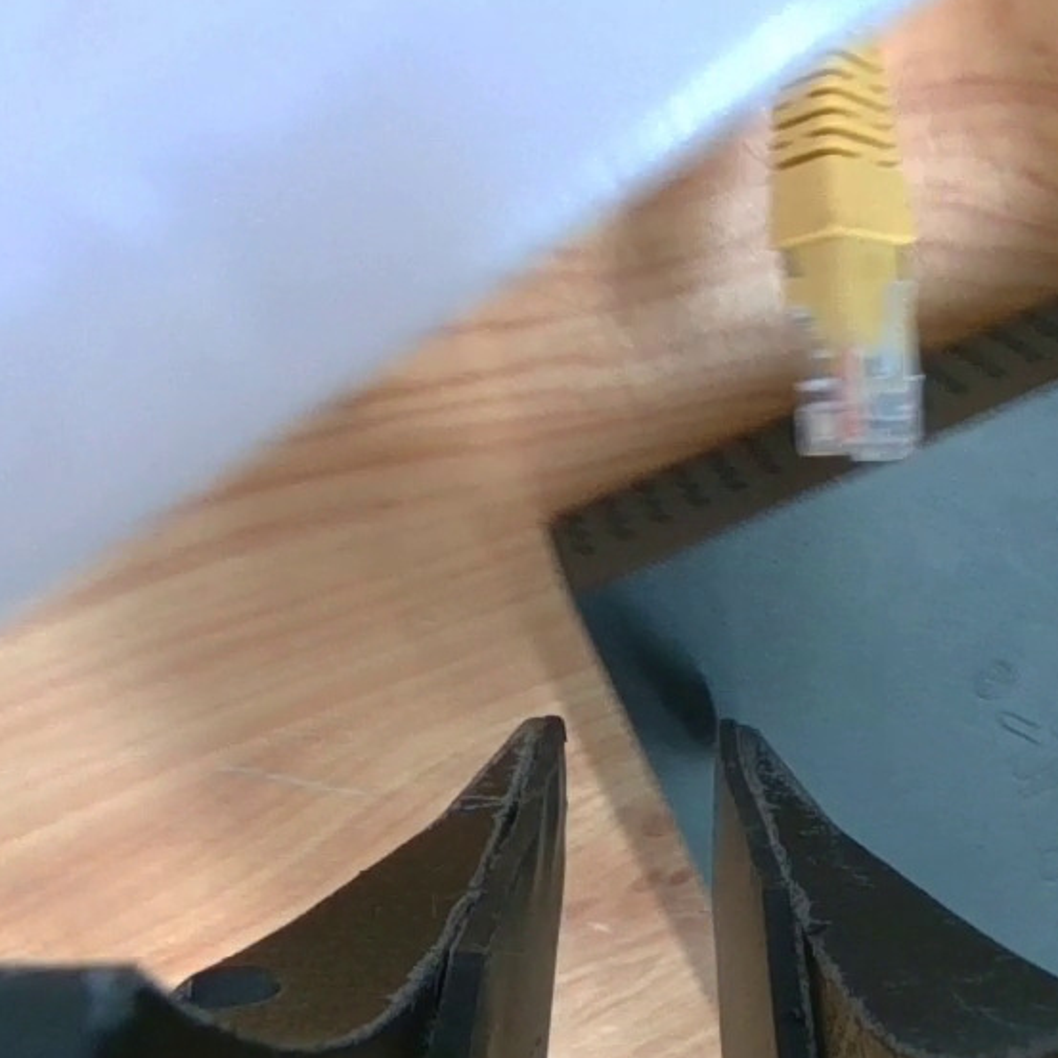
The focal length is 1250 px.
- Planning a pinch grasp: is the yellow connector at (844,228) narrower than the 30mm finger gap?
- yes
- How far is the yellow connector at (844,228) from me, looking through this camera?
- 126mm
- The yellow connector at (844,228): how long?
- 42mm
